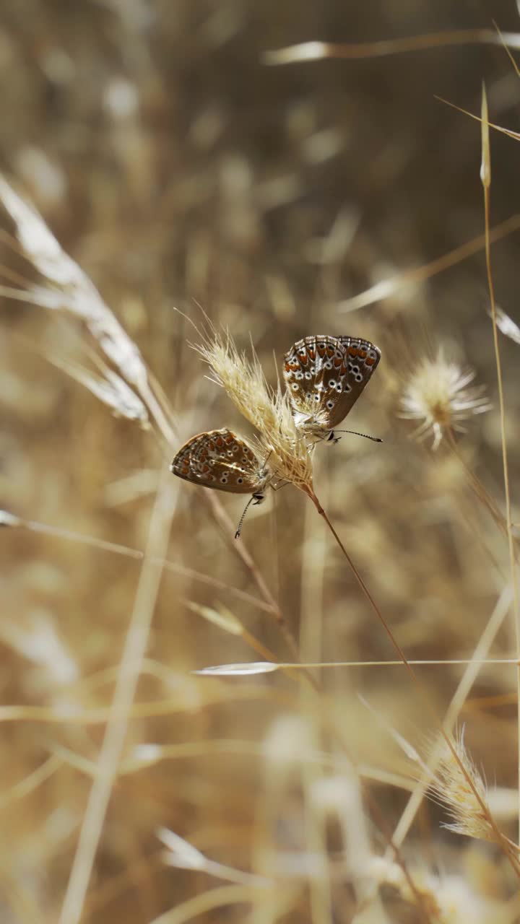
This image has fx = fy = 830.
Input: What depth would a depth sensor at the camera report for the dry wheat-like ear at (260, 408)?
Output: Roughly 11.7 cm
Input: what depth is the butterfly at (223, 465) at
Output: Roughly 11.3 cm
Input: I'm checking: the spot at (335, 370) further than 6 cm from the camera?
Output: Yes
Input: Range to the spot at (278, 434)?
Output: Roughly 11.5 cm
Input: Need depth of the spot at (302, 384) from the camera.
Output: Roughly 12.1 cm
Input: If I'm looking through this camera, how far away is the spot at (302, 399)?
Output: Roughly 12.1 cm
